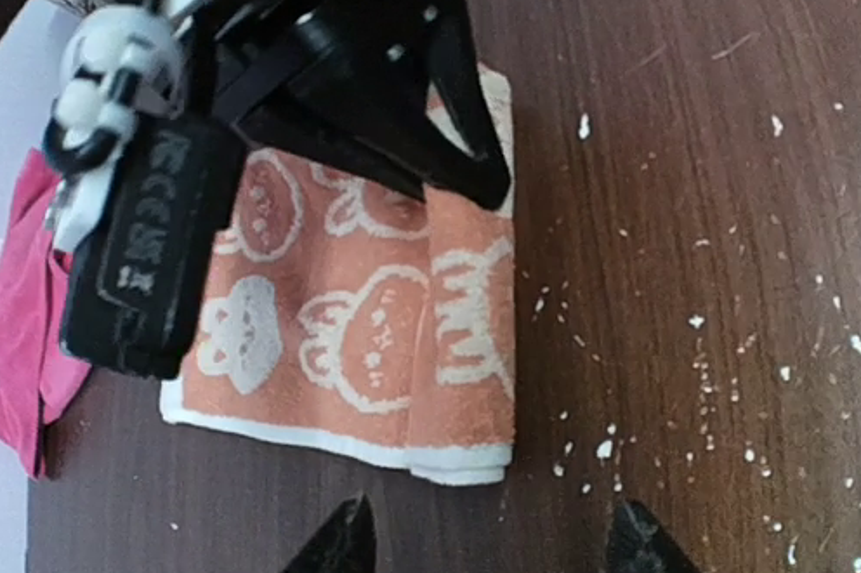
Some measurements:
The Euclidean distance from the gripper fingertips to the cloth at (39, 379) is four hundred thirty-three millimetres.
